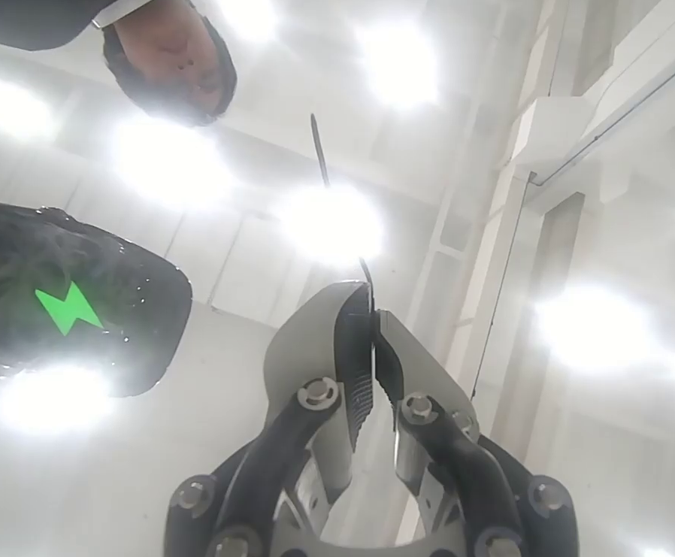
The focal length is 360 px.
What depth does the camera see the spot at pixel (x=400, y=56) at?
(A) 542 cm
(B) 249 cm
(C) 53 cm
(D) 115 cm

A

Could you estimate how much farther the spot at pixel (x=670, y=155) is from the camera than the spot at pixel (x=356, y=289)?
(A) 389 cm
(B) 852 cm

A

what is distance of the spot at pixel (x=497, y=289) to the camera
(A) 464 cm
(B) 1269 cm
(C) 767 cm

A

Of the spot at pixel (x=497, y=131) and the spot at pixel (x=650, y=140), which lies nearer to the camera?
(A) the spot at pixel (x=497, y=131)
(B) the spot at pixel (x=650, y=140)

B

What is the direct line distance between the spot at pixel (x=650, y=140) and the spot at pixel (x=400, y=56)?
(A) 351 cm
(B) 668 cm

A

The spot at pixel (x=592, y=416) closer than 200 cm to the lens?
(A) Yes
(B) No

B

